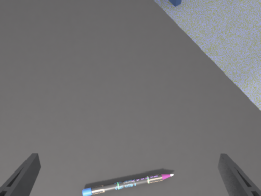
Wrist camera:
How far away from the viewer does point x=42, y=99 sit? 39.5 cm.
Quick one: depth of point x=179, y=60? 42.1 cm.
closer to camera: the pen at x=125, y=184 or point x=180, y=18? The pen at x=125, y=184.
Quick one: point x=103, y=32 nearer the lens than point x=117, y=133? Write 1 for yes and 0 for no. 0
